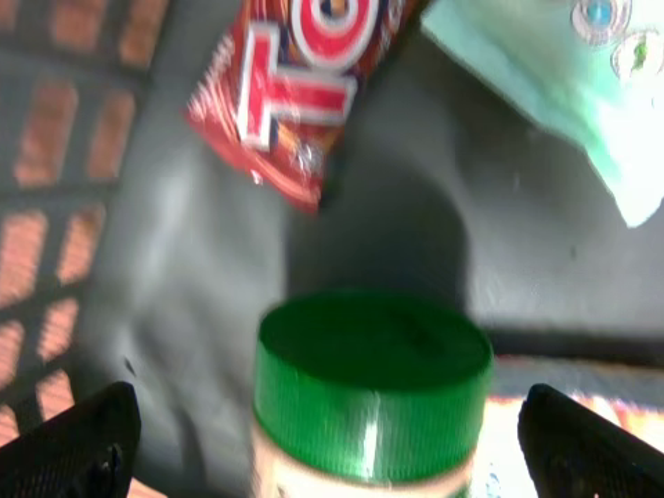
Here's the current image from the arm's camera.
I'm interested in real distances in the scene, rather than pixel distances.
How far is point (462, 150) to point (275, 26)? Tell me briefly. My estimate is 0.067 m.
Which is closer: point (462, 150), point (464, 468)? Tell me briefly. Point (464, 468) is in front.
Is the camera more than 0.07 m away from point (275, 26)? yes
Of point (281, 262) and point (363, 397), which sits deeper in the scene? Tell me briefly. Point (281, 262) is the more distant one.
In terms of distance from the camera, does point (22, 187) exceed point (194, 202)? no
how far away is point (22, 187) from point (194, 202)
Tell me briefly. Around 0.056 m.
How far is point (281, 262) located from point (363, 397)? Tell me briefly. Approximately 0.072 m.
